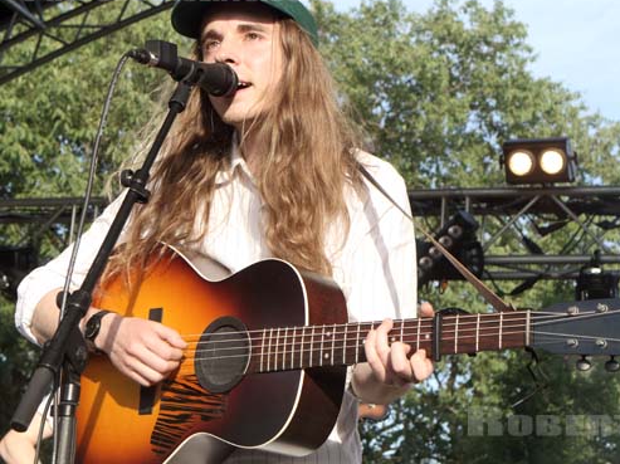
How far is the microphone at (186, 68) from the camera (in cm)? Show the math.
Edges: (137, 48), (238, 87)
Physical span across the view ≈ 27.4 cm
Span in the image = √((238 - 137)² + (87 - 48)²) = 108 px
Focal length ≈ 1130 px
Depth = focal length · physical span / span in the image = 1130 · 27.4 / 108 = 286.7 cm
